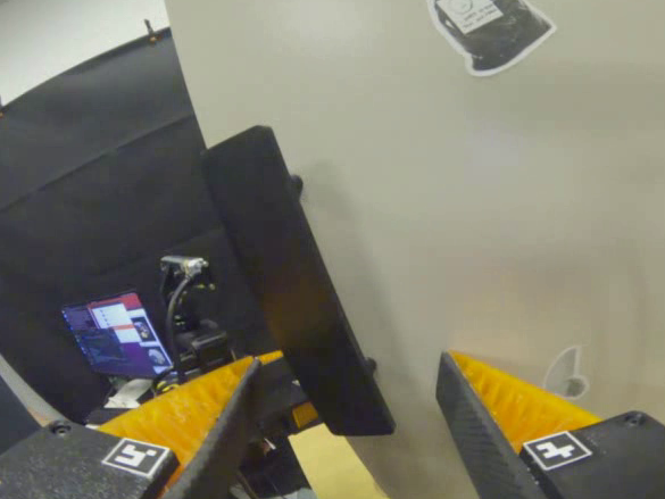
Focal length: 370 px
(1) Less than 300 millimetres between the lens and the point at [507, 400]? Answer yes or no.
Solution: yes
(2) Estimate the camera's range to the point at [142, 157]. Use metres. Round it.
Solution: approximately 1.08 metres
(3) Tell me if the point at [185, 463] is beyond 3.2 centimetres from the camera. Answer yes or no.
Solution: yes
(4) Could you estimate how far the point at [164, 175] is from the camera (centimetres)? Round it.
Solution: approximately 110 centimetres
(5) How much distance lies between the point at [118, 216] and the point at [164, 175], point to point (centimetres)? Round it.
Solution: approximately 22 centimetres
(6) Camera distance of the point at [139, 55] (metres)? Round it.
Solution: approximately 1.02 metres
